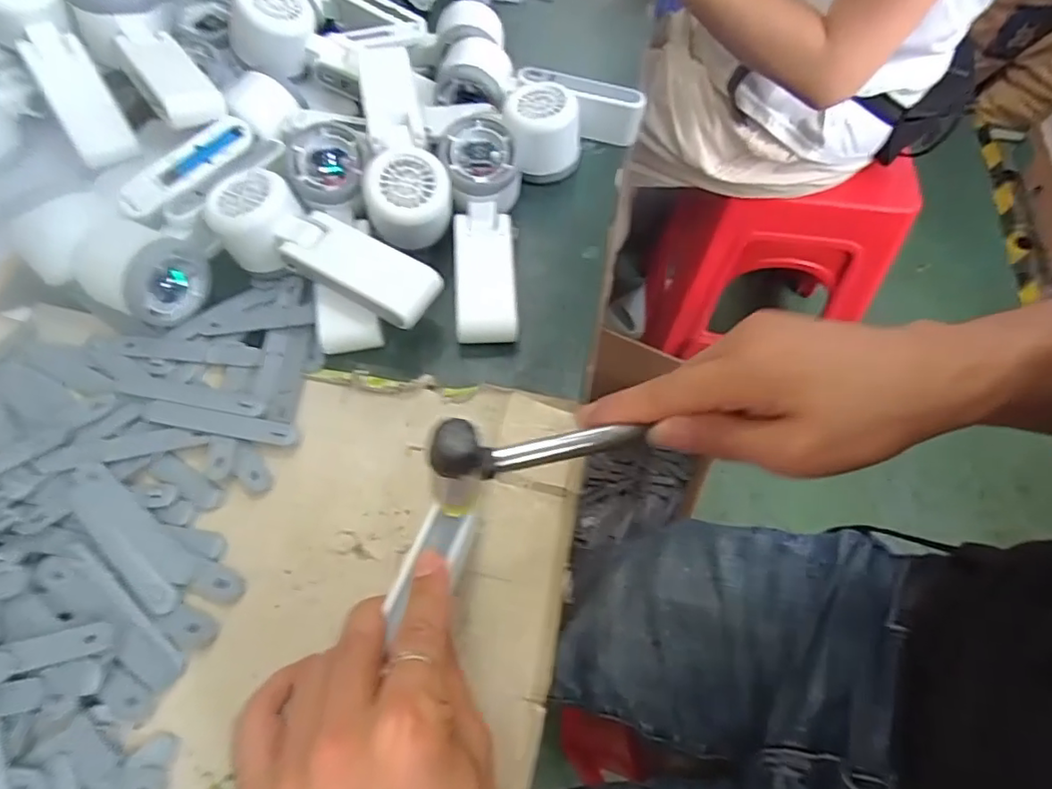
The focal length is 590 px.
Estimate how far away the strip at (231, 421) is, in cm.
36.5
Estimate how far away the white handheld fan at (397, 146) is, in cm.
43.5
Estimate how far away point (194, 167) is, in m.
0.405
